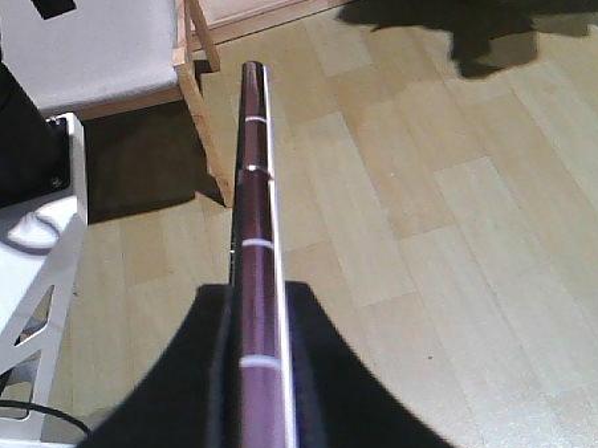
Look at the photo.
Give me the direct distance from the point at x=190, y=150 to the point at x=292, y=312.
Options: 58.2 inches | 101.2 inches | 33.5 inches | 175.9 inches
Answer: 58.2 inches
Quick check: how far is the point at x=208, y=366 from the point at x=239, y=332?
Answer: 0.4 inches
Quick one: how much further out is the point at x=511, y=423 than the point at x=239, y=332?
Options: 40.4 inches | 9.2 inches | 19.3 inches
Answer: 40.4 inches
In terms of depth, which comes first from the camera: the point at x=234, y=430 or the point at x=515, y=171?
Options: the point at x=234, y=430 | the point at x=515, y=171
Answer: the point at x=234, y=430
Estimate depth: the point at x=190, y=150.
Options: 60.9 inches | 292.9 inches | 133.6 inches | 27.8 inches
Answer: 60.9 inches
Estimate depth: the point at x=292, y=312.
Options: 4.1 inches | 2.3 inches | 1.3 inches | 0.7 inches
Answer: 4.1 inches
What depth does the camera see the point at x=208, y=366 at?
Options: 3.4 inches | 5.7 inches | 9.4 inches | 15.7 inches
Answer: 3.4 inches
